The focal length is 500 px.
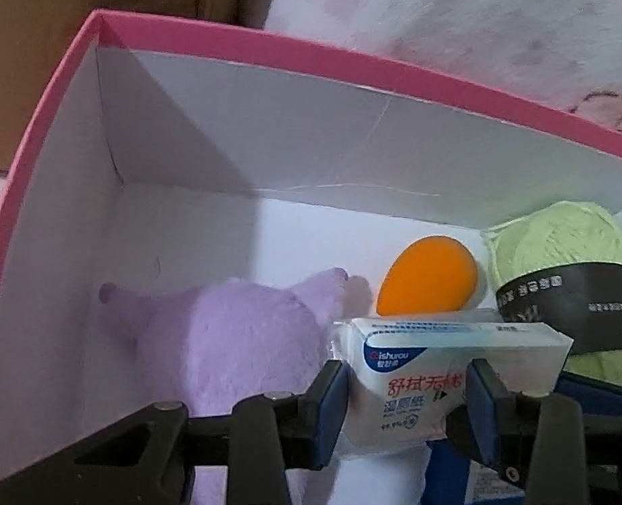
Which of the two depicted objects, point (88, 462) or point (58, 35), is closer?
point (88, 462)

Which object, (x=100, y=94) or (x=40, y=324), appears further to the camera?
(x=100, y=94)

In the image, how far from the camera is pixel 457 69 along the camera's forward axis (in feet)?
0.64

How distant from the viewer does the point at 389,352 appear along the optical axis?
0.14m

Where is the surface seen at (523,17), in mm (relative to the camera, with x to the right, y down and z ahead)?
(80, -94, 171)

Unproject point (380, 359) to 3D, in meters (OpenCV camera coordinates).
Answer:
(0.020, 0.031, 0.144)

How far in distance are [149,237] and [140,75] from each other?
8.6cm

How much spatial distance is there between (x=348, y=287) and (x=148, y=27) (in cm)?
15.5

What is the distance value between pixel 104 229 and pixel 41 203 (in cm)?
8.7

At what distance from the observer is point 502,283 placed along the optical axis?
0.24 meters

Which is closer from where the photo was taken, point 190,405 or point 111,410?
point 190,405

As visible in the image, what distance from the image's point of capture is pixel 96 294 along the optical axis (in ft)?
0.72

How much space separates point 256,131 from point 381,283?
3.97 inches

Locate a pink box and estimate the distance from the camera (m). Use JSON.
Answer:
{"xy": [398, 75], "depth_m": 0.182}

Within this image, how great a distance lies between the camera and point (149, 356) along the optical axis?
7.57 inches

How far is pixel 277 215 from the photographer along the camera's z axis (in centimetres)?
26.1

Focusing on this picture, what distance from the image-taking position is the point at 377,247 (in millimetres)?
265

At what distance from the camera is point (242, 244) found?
25.0cm

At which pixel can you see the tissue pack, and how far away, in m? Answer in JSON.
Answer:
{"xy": [441, 379], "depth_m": 0.150}
